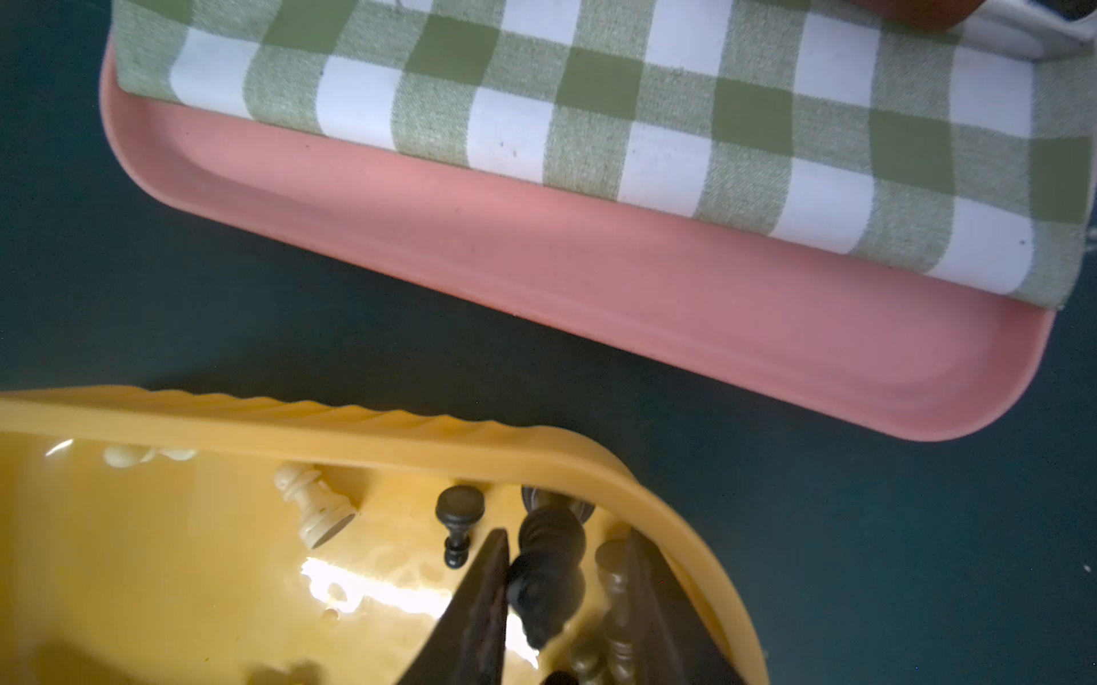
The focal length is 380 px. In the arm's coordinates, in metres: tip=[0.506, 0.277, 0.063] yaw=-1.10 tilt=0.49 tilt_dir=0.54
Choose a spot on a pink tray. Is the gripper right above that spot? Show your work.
Pink tray: pixel (904, 353)
Where the gripper would land: (557, 555)
Offset right in the image: about 0.110 m
Offset up in the image: about 0.047 m
Image right, in the arm's axes = (cos(yaw), sin(yaw)) = (cos(-1.10), sin(-1.10)) = (0.454, -0.891)
Image up, in the arm's axes = (-sin(yaw), cos(yaw)) = (0.891, 0.454)
Move = offset right * image right + offset up * image up = 0.110 * (0.454, -0.891) + 0.047 * (0.891, 0.454) = (0.092, -0.077) m
Goal = tip + move = (0.506, 0.277) + (0.092, -0.077) = (0.598, 0.200) m
Distance to move = sqrt(0.092^2 + (-0.077)^2) = 0.120 m
Lined up (within 0.02 m)? 0.120 >= 0.02, so no
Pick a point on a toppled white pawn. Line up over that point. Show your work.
Toppled white pawn: pixel (329, 512)
Where the gripper would land: (557, 555)
Offset right in the image: about -0.080 m
Offset up in the image: about -0.004 m
Image right, in the arm's axes = (cos(yaw), sin(yaw)) = (cos(-1.10), sin(-1.10)) = (0.454, -0.891)
Image up, in the arm's axes = (-sin(yaw), cos(yaw)) = (0.891, 0.454)
Move = offset right * image right + offset up * image up = -0.080 * (0.454, -0.891) + (-0.004) * (0.891, 0.454) = (-0.040, 0.069) m
Goal = tip + move = (0.506, 0.277) + (-0.040, 0.069) = (0.466, 0.346) m
Distance to move = sqrt((-0.040)^2 + 0.069^2) = 0.080 m
Lined up before moving (within 0.02 m)? 0.080 >= 0.02, so no
